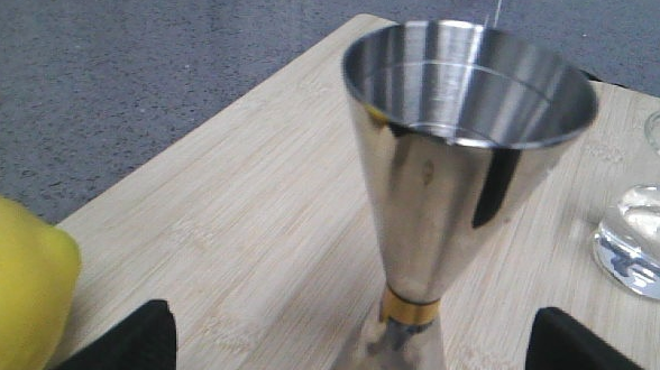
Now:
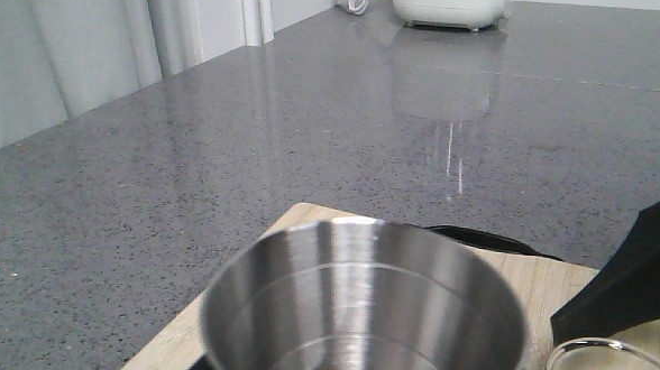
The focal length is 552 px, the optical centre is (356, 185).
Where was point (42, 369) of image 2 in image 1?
[118, 124]
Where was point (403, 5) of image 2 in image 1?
out of view
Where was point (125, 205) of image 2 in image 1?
[180, 2]
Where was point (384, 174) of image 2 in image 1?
[442, 5]
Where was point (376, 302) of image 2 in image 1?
moved
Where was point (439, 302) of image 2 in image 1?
moved
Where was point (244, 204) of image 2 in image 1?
[301, 15]
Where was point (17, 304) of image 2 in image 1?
[86, 70]
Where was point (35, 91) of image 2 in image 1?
out of view
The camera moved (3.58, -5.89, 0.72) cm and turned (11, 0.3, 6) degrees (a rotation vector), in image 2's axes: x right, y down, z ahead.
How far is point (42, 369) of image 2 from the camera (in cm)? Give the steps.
Same point in image 1: (118, 124)
Lens distortion: small
Corrected for the turn = (118, 124) rotated by (-11, -0.3, -6) degrees = (115, 256)
Shift in y = 256 - 369 = -113 px
Pixels from centre = 256 - 185 = 71 px
Depth = (focal length * move down - pixels from centre * move ahead) / shift = (552 * (-5.89) - 71 * 0.72) / (-113) = (-3251.28 - 51.12) / (-113) = -3302.4 / (-113) = 29.2 cm
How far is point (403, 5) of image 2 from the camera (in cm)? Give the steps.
Same point in image 1: out of view, so can't triangulate
Depth by eye ≈ 100.5 cm
